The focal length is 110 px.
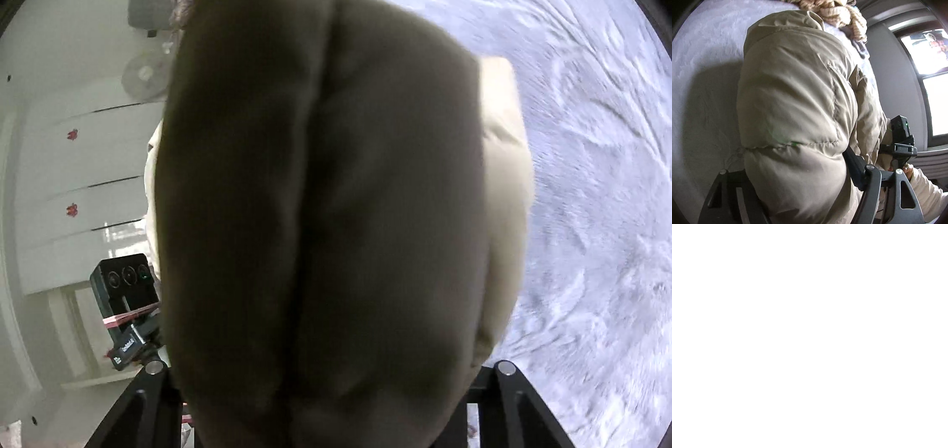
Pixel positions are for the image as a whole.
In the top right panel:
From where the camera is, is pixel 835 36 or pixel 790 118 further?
pixel 835 36

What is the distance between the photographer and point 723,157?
11.7 cm

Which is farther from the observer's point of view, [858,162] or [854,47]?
[854,47]

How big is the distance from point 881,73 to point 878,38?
47.2cm

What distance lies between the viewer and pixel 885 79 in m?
0.758

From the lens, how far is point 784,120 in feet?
0.186

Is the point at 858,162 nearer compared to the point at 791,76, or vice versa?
the point at 791,76

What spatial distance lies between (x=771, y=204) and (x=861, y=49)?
2.313 feet

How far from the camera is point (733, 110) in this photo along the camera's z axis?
13.9 cm

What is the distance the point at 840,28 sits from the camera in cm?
42.2

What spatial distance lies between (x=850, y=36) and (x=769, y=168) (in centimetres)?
69.1

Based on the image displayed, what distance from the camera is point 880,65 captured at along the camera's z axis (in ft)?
2.571

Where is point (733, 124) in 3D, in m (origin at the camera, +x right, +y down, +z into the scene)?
(-0.124, 0.011, 0.138)

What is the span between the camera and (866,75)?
0.433m

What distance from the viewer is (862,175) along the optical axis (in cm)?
6.9

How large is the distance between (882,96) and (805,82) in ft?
3.225

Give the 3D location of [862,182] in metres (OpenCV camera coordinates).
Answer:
(0.041, 0.052, 0.065)
